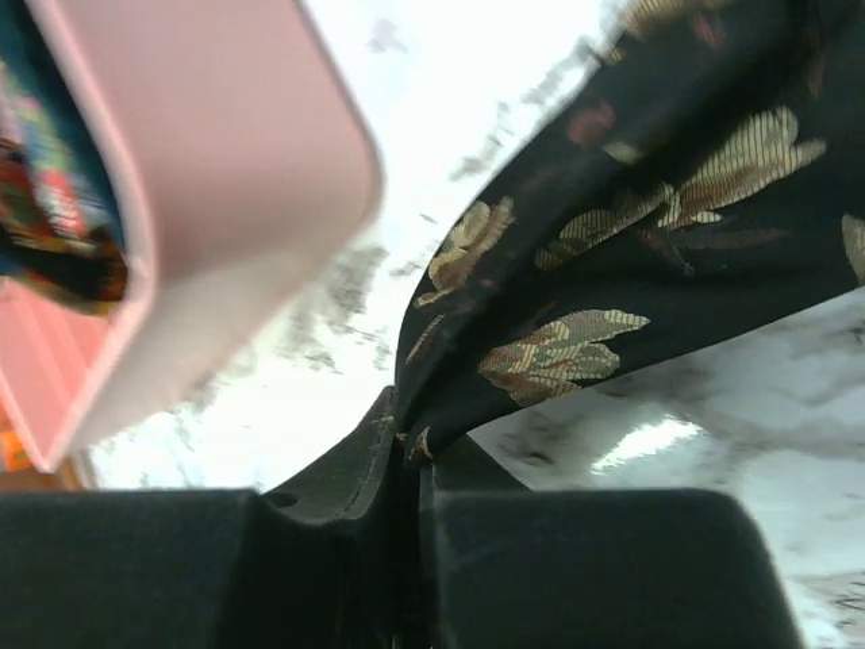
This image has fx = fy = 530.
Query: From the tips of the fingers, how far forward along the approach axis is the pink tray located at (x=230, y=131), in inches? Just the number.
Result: 1.8
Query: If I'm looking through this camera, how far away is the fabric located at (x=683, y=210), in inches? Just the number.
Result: 4.6
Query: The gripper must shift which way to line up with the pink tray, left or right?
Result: left
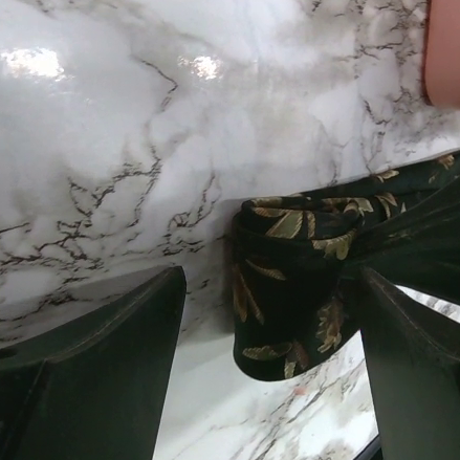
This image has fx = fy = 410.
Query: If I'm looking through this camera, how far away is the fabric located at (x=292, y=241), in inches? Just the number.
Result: 5.4
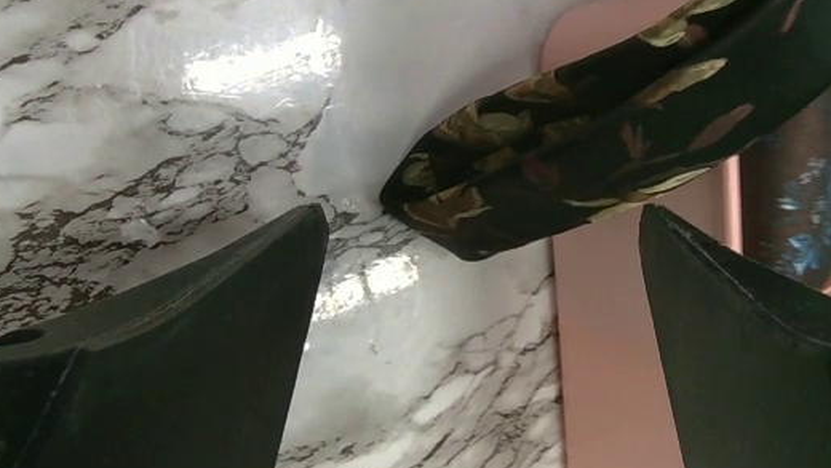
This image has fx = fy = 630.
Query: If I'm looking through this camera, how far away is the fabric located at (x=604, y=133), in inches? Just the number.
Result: 5.7
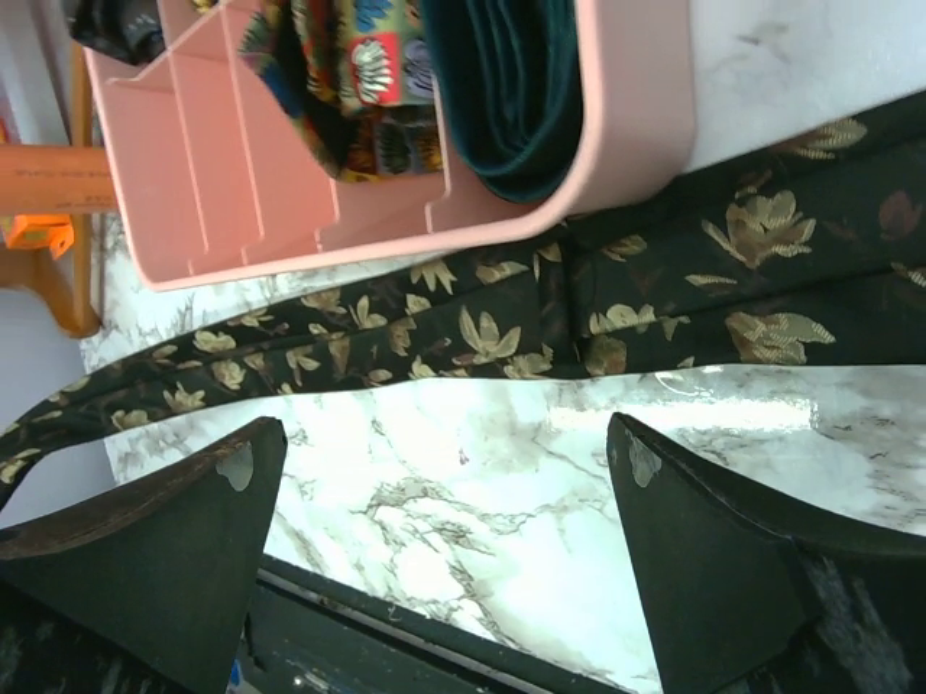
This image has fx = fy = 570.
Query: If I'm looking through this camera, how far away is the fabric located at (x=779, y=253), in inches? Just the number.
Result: 6.7
